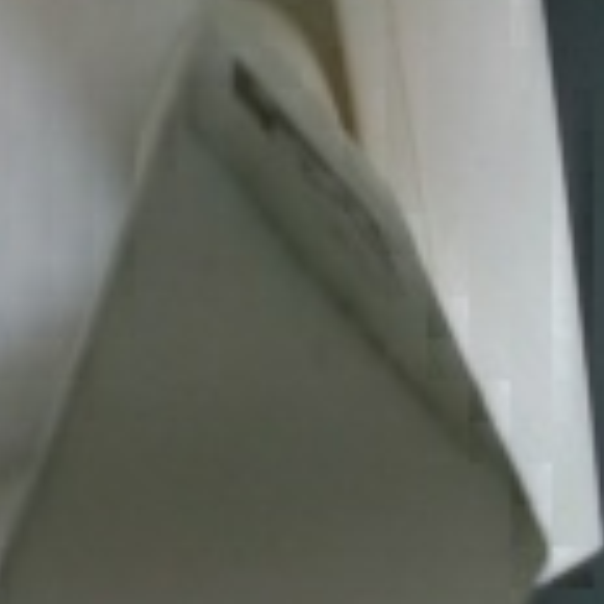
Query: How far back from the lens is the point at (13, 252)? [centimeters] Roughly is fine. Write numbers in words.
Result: Fourteen centimetres
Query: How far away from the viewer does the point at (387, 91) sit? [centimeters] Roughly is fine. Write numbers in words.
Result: Twelve centimetres
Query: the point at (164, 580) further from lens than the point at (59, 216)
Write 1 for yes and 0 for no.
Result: 0
